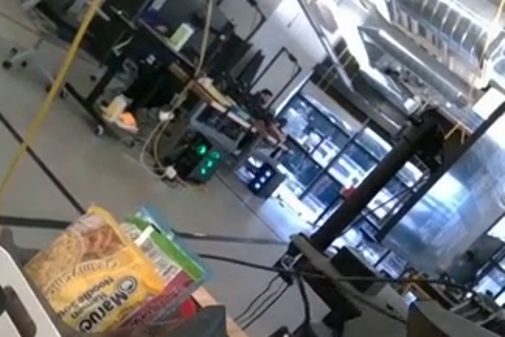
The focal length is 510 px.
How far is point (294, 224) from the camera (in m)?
5.422
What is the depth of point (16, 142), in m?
3.040
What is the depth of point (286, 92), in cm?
535.5
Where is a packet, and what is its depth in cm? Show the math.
Pixel: (95, 278)
Edge pixels: (59, 236), (126, 316)
Size in pixels = sqrt((126 - 59)^2 + (316 - 236)^2) = 104 px
Real size ≈ 10.6 cm
Distance from the camera = focal length * real size / size in pixels = 510 * 10.6 / 104 = 52.0 cm
